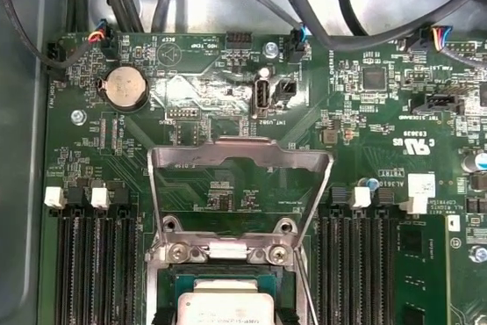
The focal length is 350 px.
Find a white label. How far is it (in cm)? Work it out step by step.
Location: (421, 184)
Edge pixels: (408, 185), (434, 185)
Span in pixels = 434 - 408 = 26 px
True span ≈ 1.3 cm
Depth = focal length · true span / span in pixels = 350 · 1.3 / 26 = 17.5 cm
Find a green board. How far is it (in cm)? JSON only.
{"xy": [353, 103], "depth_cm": 17.1}
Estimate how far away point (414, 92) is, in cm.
17.1
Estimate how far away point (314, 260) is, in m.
0.16
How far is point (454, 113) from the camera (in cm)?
17.1
